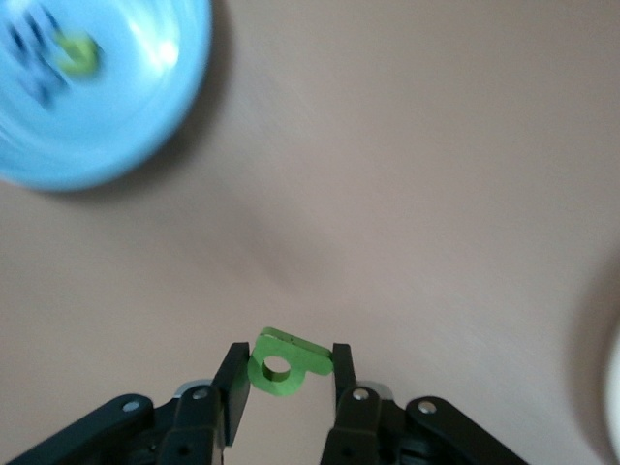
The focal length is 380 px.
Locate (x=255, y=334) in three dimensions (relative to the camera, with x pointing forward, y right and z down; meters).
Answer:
(0.248, -0.038, 0.065)

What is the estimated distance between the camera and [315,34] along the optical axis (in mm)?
238

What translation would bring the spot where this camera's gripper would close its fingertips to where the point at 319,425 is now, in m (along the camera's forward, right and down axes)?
(0.082, 0.014, 0.063)

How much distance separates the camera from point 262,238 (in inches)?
9.63

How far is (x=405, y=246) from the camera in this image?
23.9 centimetres

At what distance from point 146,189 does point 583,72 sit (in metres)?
0.285

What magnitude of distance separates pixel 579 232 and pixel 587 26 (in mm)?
125

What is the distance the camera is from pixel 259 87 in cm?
24.1

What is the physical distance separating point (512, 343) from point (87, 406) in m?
0.288

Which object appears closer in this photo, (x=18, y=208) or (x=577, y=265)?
(x=577, y=265)

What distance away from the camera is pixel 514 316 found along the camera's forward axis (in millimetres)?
236

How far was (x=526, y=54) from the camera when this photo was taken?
0.230 meters

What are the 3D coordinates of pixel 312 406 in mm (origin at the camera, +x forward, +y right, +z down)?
(247, 0, 112)

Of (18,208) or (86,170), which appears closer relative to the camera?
(86,170)

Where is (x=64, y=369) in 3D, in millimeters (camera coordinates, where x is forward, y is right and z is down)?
(258, -172, 92)

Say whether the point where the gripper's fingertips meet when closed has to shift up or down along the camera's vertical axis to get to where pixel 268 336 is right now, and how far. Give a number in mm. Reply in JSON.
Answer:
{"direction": "up", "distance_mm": 24}

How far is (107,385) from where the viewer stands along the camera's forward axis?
25.6cm

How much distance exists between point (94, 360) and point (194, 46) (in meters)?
0.216

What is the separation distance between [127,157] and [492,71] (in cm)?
23.0

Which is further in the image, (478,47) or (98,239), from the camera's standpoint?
(98,239)

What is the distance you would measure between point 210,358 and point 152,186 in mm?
121

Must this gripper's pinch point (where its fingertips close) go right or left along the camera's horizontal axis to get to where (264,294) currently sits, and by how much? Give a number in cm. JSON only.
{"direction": "left", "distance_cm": 2.1}

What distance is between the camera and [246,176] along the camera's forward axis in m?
0.244

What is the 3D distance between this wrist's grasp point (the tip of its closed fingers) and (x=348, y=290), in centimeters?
8.9

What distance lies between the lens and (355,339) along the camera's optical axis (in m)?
0.243
